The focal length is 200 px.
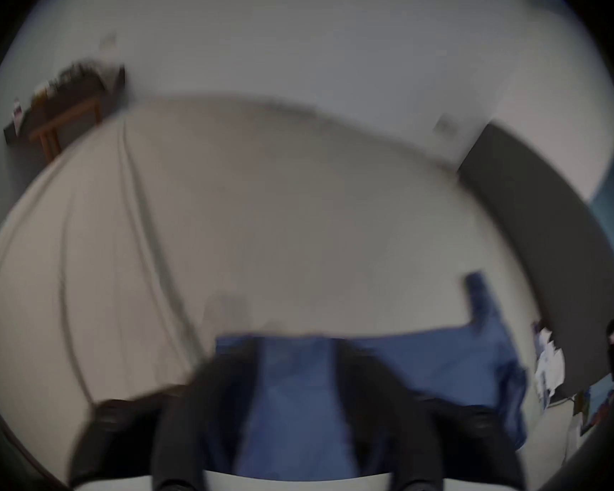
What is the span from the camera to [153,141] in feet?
1.23

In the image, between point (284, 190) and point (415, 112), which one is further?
point (415, 112)

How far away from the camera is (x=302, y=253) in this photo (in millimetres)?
297

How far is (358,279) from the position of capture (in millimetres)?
298

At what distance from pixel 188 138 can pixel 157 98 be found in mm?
564

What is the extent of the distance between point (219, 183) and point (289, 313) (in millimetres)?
262

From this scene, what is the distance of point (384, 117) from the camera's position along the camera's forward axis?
95.1 centimetres

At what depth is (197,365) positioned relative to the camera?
16.8cm

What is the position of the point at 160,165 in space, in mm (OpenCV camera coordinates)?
(-301, -170, 328)

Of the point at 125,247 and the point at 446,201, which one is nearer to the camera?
the point at 125,247

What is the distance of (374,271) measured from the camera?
317 millimetres

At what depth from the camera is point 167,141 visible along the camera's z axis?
38.5cm

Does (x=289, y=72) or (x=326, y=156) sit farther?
(x=289, y=72)

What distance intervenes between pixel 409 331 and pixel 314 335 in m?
0.15

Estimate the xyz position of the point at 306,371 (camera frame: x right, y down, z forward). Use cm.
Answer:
(0.1, 13.0, 18.2)

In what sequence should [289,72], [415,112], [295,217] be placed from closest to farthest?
[295,217]
[289,72]
[415,112]

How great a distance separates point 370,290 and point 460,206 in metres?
0.66

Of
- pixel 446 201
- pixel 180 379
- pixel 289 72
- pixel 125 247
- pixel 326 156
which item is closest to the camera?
pixel 180 379

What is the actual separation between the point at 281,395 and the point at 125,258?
0.864ft

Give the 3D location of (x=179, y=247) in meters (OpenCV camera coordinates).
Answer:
(-0.175, 0.002, 0.242)

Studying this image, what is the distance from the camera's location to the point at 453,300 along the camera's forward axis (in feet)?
1.10

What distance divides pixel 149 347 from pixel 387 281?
0.34 meters

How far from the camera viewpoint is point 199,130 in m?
0.45
